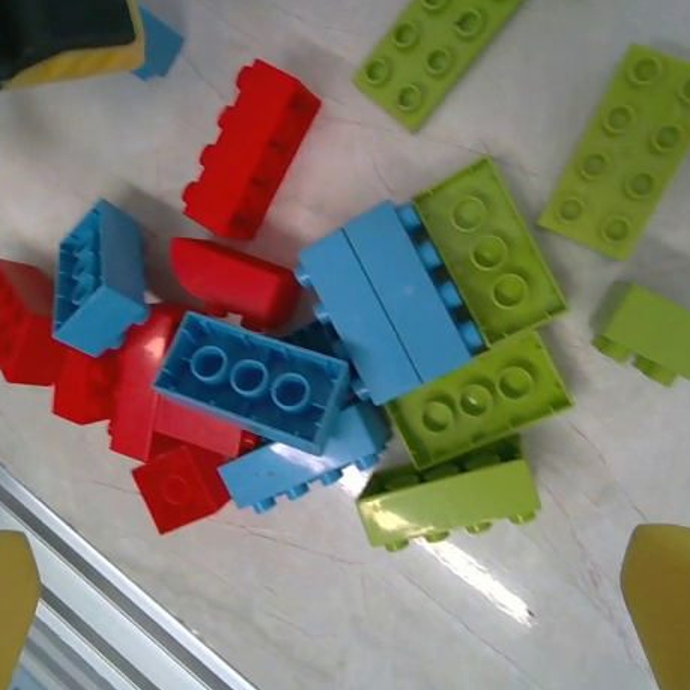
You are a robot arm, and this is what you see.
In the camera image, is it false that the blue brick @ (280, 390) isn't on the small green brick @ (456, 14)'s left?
Yes.
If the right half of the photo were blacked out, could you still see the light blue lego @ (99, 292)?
Yes.
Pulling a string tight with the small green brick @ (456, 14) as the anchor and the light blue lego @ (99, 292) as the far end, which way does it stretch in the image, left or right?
Left.
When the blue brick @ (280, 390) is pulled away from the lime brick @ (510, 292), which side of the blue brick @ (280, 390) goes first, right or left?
Left.
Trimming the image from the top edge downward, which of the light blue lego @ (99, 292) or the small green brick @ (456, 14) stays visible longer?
The light blue lego.
